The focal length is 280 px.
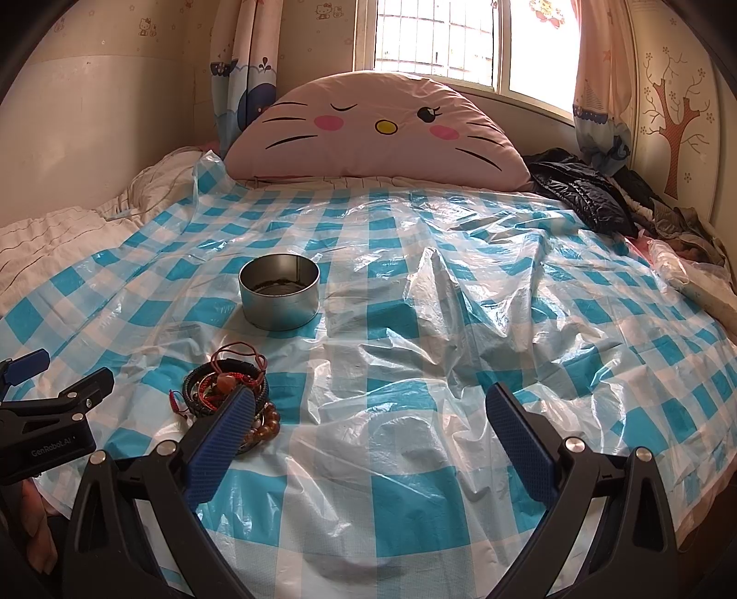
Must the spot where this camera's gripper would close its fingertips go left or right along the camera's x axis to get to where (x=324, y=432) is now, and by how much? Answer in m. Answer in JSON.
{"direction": "left", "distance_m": 0.034}

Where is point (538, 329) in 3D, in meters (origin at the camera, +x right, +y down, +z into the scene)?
(0.193, 0.022, 0.286)

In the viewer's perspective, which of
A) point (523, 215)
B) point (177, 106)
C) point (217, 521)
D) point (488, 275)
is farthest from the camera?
point (177, 106)

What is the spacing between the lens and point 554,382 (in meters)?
0.239

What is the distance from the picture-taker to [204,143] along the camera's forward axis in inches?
33.55

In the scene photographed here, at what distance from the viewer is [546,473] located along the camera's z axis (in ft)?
0.193

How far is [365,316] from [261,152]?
0.808 metres

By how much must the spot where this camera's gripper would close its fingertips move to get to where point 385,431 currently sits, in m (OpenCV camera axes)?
(0.010, 0.050, 0.061)

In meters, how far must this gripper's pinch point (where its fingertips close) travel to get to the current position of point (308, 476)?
0.088

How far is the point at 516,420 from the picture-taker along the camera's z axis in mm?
82

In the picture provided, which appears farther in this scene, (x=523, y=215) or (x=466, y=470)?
(x=523, y=215)

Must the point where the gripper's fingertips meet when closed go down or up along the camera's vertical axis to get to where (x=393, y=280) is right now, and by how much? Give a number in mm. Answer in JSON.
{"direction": "up", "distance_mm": 74}

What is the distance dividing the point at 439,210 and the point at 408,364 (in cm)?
54.1

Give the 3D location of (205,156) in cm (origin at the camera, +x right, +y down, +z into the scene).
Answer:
(-48.1, -44.7, 63.8)

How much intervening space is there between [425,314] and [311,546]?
0.844ft

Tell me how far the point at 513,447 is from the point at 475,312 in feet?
0.761

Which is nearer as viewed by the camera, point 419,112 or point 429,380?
point 429,380

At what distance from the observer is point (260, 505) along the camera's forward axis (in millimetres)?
135

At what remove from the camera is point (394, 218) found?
2.000ft

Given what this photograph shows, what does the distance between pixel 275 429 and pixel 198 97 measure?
148.2 cm

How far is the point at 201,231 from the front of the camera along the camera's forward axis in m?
0.546

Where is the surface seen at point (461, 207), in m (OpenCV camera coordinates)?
(0.244, -0.274, 0.700)

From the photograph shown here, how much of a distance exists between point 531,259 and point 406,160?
2.001 feet

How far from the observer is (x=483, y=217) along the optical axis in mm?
636

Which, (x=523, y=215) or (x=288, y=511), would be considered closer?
(x=288, y=511)

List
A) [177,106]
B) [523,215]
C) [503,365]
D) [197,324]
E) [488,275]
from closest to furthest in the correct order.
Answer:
1. [503,365]
2. [197,324]
3. [488,275]
4. [523,215]
5. [177,106]

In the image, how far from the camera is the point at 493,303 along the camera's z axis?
31.6 centimetres
